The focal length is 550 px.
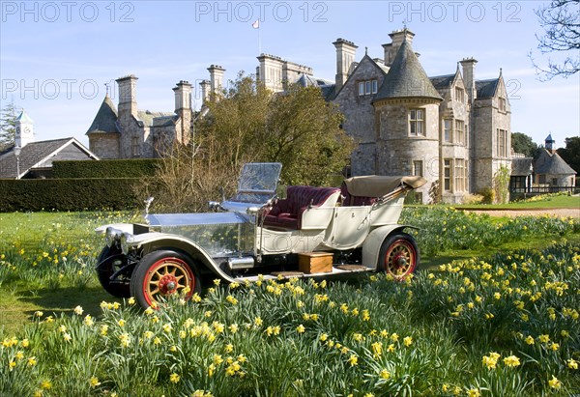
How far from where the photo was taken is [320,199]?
721cm

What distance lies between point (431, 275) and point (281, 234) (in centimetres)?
188

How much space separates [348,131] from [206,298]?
2891 cm

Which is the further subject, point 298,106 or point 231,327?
point 298,106

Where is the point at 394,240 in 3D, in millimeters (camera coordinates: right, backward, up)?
(1457, -7656, -577)

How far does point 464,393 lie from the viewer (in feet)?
11.6

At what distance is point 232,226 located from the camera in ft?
21.7

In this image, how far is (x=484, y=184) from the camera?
35406 millimetres

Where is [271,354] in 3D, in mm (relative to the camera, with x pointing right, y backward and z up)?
(-126, -3699, -1051)

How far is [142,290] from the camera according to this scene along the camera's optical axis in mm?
5633

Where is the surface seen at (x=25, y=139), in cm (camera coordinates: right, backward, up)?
(-2007, -4184, 448)

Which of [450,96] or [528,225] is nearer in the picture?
[528,225]

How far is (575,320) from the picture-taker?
15.2 ft

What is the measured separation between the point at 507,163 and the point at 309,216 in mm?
33310

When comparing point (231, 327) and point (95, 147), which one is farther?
point (95, 147)

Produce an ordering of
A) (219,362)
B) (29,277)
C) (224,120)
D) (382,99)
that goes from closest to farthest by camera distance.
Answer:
(219,362) < (29,277) < (224,120) < (382,99)

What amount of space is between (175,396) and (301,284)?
2284mm

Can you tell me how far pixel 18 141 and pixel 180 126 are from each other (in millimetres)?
13391

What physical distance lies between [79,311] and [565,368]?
378 centimetres

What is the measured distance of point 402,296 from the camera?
224 inches

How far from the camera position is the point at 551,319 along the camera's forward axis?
462 cm

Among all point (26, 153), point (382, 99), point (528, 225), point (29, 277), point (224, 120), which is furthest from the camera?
point (26, 153)

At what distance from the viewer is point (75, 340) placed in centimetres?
407
